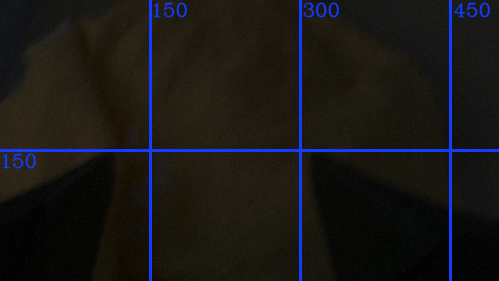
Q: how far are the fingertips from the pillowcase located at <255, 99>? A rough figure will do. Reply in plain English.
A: Something like 79 millimetres.
